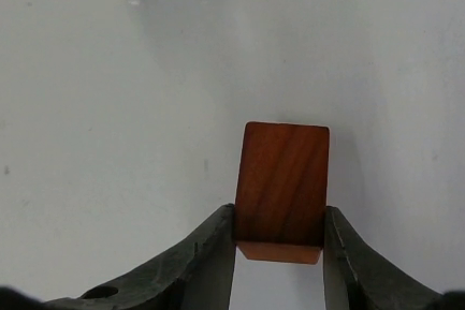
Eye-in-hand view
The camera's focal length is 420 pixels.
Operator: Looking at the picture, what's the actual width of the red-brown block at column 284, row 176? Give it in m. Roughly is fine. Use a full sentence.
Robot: A gripper closing on the red-brown block at column 284, row 176 needs an opening of about 0.03 m.
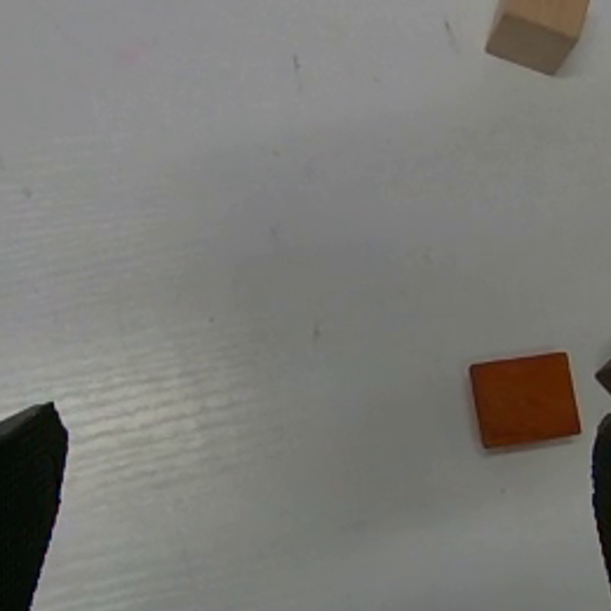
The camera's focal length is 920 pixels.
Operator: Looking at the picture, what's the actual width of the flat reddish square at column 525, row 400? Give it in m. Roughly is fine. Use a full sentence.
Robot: A gripper closing on the flat reddish square at column 525, row 400 needs an opening of about 0.04 m.
